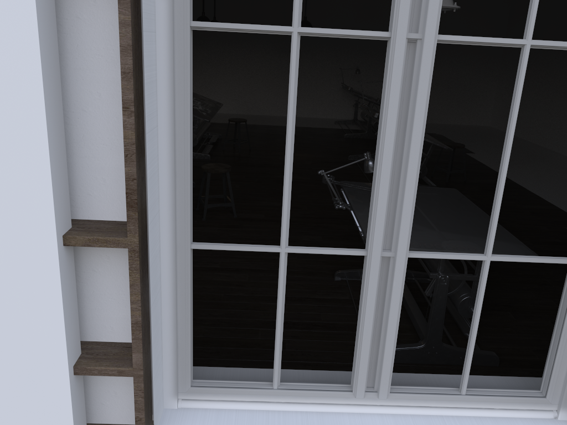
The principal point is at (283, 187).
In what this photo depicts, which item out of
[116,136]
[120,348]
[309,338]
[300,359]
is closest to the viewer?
[116,136]

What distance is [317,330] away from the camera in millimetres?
3206

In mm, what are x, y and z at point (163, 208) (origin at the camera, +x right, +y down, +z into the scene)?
(-353, 63, 1437)

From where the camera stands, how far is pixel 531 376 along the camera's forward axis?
2.86 m

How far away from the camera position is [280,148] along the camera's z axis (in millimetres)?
8668

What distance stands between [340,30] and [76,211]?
93 cm

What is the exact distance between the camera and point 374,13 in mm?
11800

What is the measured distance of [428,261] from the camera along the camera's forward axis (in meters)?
3.49

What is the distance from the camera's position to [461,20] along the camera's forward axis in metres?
11.9

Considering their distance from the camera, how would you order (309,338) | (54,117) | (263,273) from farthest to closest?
(263,273) > (309,338) > (54,117)

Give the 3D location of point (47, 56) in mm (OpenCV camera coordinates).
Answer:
(-585, -323, 1214)

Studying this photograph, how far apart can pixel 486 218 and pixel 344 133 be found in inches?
293

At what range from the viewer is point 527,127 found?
10792 mm

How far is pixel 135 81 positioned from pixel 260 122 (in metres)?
10.2

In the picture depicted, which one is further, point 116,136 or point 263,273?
point 263,273

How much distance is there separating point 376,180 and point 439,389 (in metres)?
0.81

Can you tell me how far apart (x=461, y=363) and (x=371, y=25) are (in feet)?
33.8

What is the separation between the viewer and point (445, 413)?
1.67 meters

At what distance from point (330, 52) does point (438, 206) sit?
9334 mm

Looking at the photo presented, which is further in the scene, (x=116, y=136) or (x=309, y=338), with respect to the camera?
(x=309, y=338)

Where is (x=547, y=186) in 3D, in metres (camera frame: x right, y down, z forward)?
(3.80, 0.00, 7.06)

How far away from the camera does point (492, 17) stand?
11.9 metres

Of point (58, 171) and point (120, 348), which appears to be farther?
point (120, 348)
